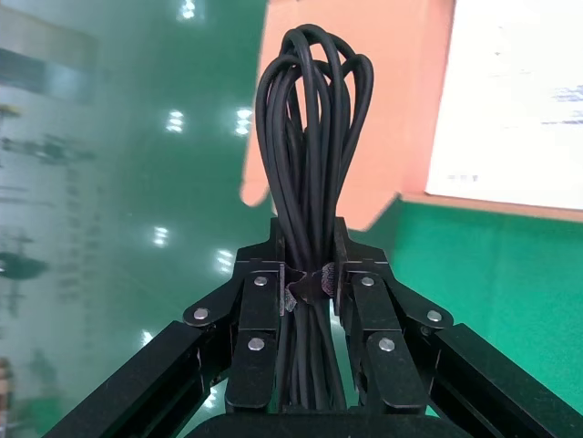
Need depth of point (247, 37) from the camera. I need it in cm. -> 59.4 cm.
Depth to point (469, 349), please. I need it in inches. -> 3.8 in.
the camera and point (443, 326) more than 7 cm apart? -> Yep.
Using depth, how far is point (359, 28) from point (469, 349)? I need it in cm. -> 40.2 cm.
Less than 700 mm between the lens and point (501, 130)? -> Yep.
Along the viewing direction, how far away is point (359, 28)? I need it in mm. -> 422 mm.
